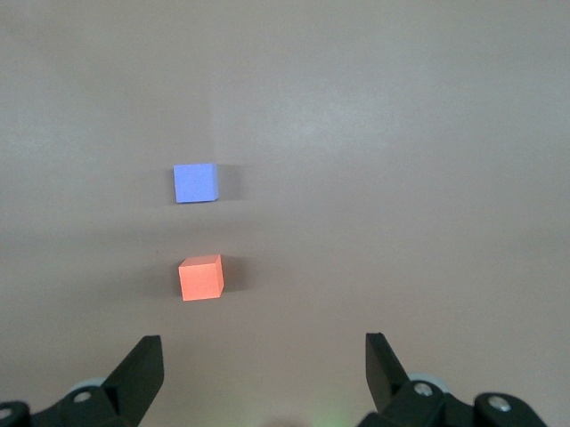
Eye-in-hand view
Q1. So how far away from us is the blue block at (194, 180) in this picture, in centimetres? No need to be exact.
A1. About 55 centimetres

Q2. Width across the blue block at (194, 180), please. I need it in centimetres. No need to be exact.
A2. About 7 centimetres

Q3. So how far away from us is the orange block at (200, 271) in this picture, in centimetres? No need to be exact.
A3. About 58 centimetres

